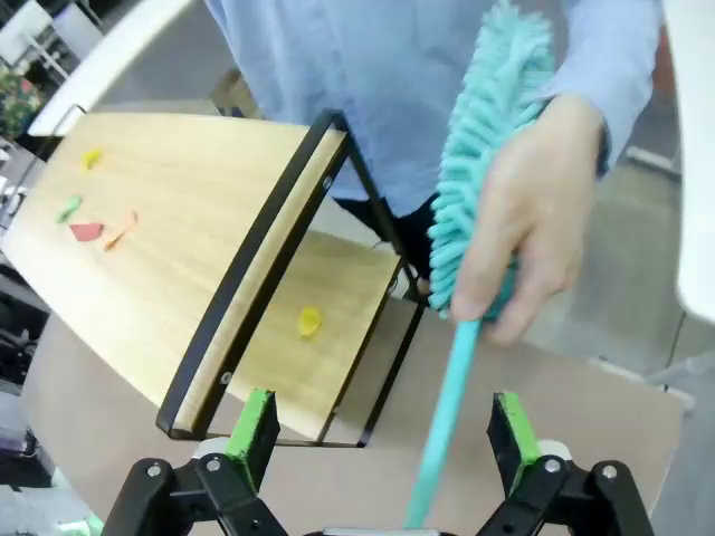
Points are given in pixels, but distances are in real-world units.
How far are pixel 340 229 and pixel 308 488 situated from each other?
1239 mm

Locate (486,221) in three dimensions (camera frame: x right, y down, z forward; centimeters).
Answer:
(6.6, -2.8, 19.6)

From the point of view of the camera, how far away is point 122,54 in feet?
4.255

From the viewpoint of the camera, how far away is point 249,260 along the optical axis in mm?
200

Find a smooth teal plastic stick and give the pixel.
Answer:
(449, 391)

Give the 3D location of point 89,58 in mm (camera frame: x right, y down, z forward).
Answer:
(-1318, -1082, 1469)

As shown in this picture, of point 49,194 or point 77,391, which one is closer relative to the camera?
point 49,194

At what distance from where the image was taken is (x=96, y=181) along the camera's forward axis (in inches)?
12.18

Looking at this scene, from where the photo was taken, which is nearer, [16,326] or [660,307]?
[660,307]

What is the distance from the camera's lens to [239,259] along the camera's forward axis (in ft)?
0.660

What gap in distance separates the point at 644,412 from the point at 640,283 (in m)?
1.075

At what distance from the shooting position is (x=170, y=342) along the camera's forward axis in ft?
0.705

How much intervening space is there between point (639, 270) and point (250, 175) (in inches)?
58.68

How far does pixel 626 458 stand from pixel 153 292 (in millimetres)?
530

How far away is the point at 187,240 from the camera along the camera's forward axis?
0.797ft

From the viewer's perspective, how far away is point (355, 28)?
34.6cm

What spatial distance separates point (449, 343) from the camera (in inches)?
20.00

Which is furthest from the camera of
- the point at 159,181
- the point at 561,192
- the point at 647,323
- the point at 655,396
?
the point at 647,323
